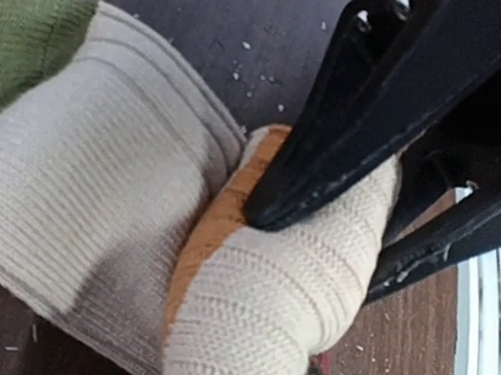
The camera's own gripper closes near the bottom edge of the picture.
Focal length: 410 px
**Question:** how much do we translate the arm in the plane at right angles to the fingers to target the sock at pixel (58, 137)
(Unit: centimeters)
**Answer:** 4.0cm left, 5.8cm up

